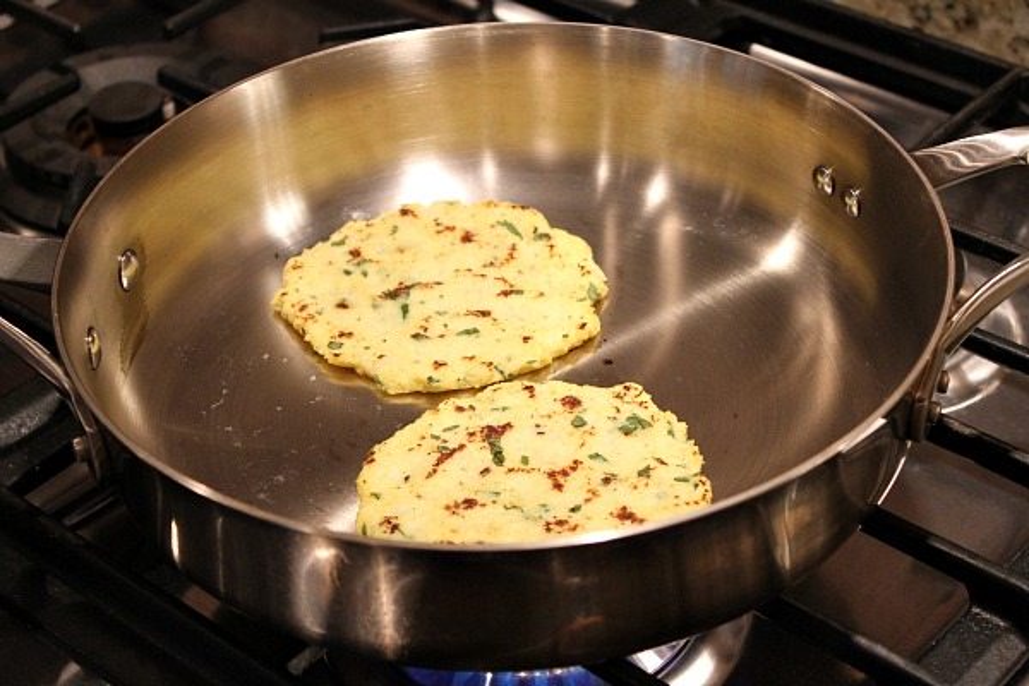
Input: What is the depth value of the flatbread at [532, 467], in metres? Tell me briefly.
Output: The flatbread at [532, 467] lies at roughly 0.747 metres from the camera.
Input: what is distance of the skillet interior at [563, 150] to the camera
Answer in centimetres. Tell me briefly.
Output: Relative to the camera, the skillet interior at [563, 150] sits at a depth of 89.3 centimetres.
